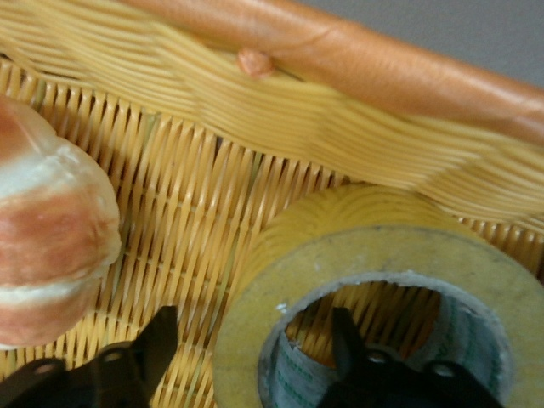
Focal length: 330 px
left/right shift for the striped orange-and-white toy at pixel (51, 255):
5.9 cm to the left
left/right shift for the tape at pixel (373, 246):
3.8 cm to the right
